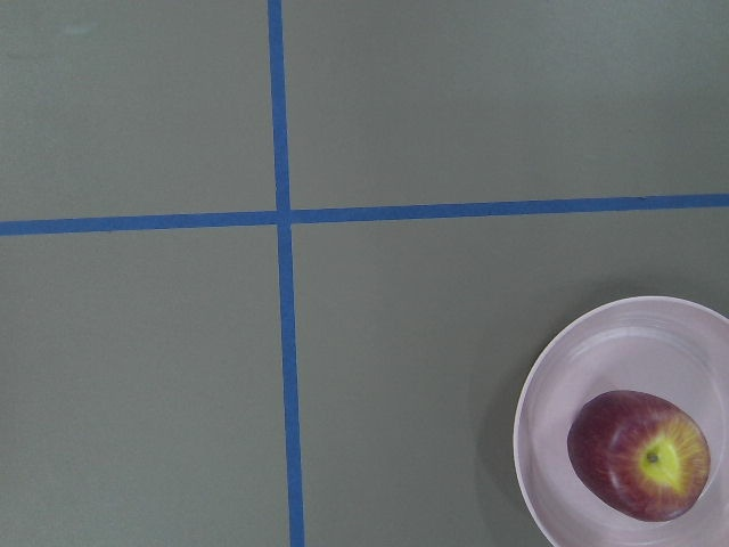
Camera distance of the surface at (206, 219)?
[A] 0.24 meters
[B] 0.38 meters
[B] 0.38 meters
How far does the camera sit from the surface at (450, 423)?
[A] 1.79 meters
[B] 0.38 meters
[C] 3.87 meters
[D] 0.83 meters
[B] 0.38 meters
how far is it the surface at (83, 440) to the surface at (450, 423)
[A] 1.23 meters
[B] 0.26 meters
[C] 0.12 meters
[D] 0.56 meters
[B] 0.26 meters
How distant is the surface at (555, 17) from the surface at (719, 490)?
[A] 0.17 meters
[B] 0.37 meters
[B] 0.37 meters
